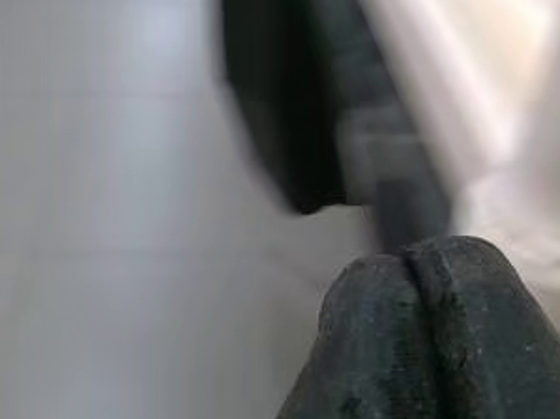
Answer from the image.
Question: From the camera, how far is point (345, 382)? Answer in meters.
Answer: 0.067 m or so.

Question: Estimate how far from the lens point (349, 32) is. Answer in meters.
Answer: Point (349, 32) sits about 0.448 m away.

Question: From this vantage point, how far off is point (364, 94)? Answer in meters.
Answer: Approximately 0.387 m.

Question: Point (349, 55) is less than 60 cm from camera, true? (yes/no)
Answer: yes

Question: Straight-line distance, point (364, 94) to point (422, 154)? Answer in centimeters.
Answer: 7.1 cm

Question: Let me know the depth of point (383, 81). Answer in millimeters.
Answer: 388 mm or so.

